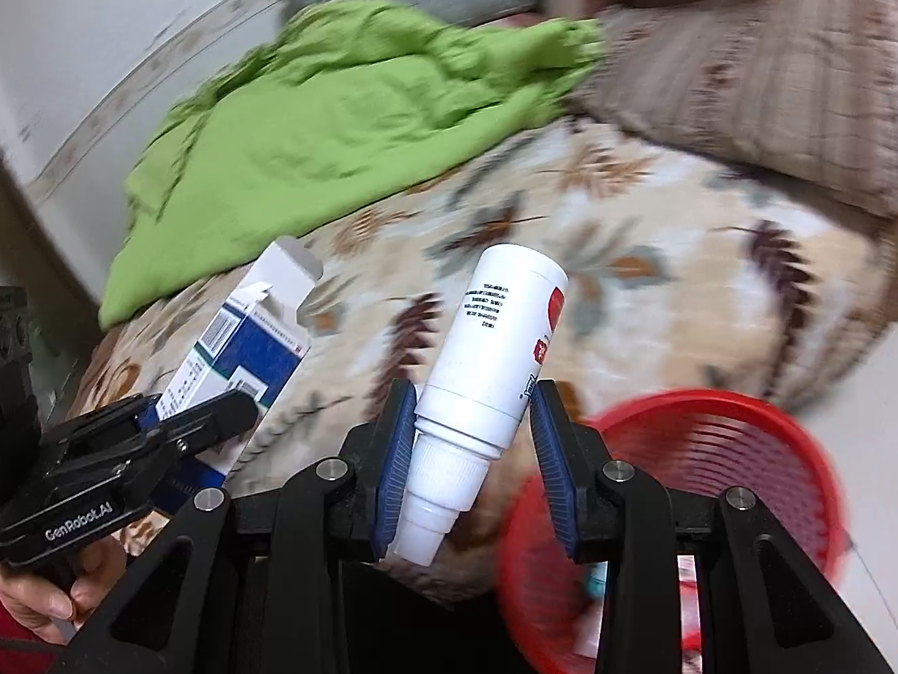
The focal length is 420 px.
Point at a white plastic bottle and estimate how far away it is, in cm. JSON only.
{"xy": [498, 343], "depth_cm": 11.0}
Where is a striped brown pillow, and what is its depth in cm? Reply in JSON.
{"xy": [768, 85], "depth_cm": 33.5}
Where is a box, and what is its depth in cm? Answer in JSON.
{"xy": [233, 349], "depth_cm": 15.7}
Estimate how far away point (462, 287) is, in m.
0.432
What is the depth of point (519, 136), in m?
0.709
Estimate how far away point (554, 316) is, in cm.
12.1
